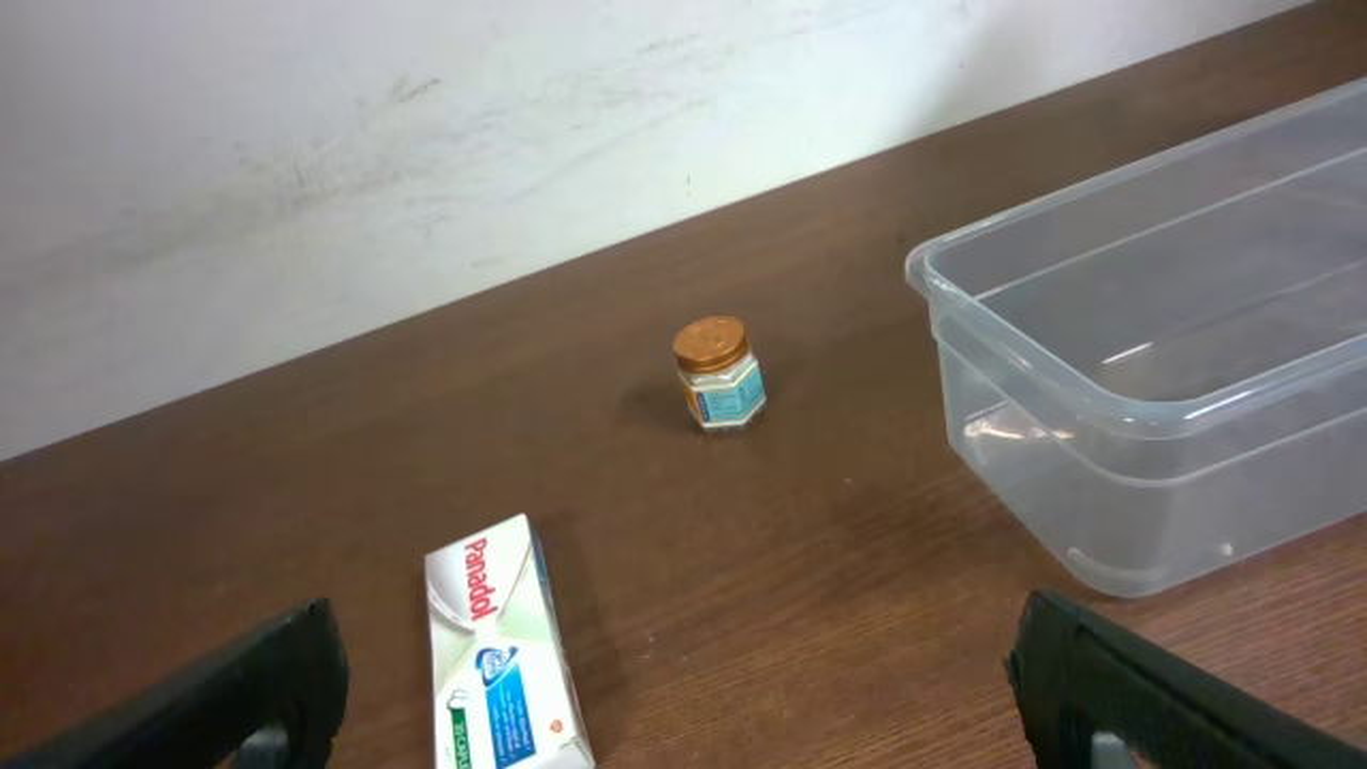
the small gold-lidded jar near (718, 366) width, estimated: 4.0 cm
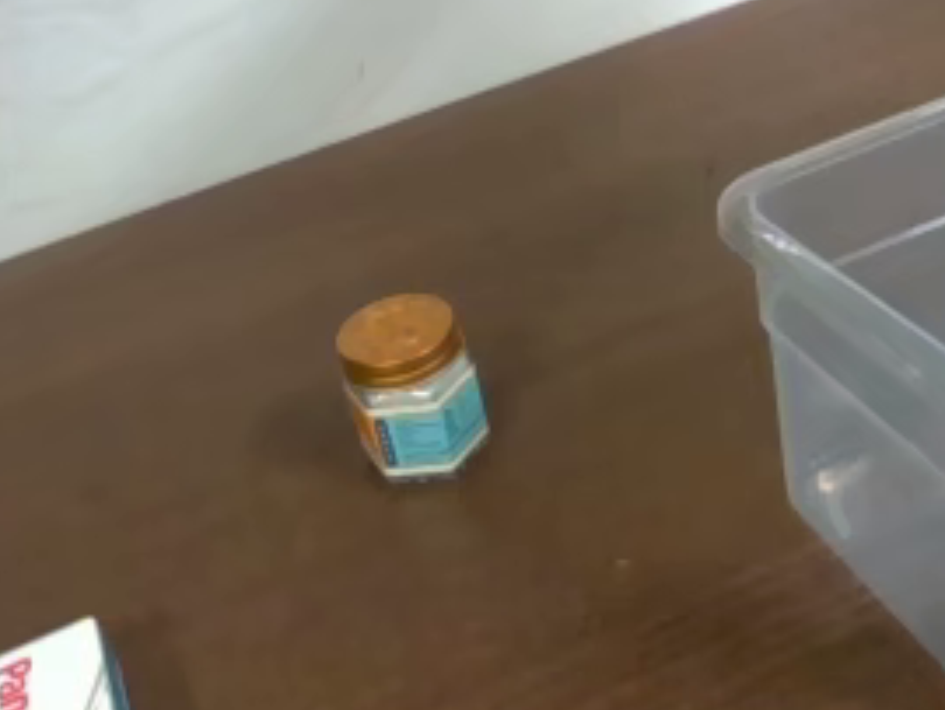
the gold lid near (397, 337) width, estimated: 3.7 cm
